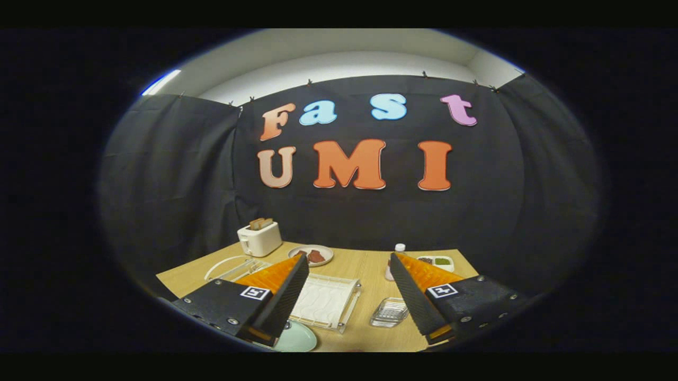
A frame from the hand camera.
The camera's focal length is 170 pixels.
**Next, the distance between pixel x=383, y=292 and the rack seen at x=326, y=302. Answer in inches. Digits only.**
7.5

**The toaster seen at x=259, y=238 is how far from the camera? Answer in inches. Digits only.**
26.1

**Determine whether the worktop seen at x=371, y=275 or the rack seen at x=326, y=302 is closer to the camera.**
rack

**Guess how far pixel x=282, y=201 is from the lens. Answer in inches. Digits only.**
36.5

**the depth at the pale plate seen at x=311, y=255? Answer in inches. Digits only.**
28.3

